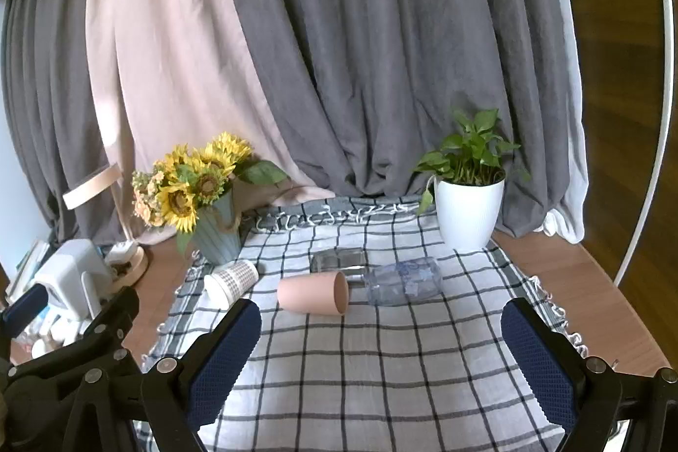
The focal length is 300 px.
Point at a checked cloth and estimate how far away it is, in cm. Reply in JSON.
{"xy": [407, 404], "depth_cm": 33.3}
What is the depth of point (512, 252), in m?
0.58
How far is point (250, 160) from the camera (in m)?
0.63
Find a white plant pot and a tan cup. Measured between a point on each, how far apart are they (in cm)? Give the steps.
White plant pot: pixel (467, 211), depth ≈ 54.1 cm
Tan cup: pixel (320, 293), depth ≈ 45.3 cm
Gap across the image ≈ 28.4 cm
Depth gap = 54.1 - 45.3 = 8.8 cm
Total distance = √(gap across the image² + depth gap²) = √(28.4² + 8.8²) = 29.7 cm
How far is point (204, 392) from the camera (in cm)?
6.3
